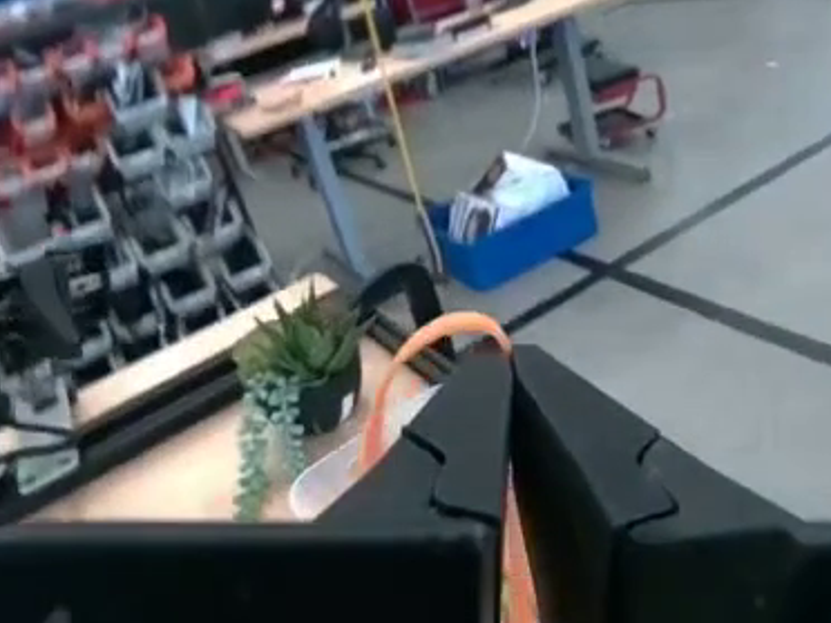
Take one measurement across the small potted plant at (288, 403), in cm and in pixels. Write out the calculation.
True size ≈ 8.8 cm
Edges: (245, 404), (357, 403)
Size in the image = √((357 − 245)² + (404 − 403)²) = 112 px
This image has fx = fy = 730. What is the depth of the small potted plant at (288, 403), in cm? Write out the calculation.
Distance from the camera = focal length × true size ÷ size in the image = 730 × 8.8 ÷ 112 = 57.4 cm
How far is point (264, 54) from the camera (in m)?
3.922
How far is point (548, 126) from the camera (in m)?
3.552
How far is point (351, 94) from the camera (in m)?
2.309
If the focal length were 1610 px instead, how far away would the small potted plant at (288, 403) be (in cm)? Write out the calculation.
Distance from the camera = focal length × true size ÷ size in the image = 1610 × 8.8 ÷ 112 = 126.5 cm
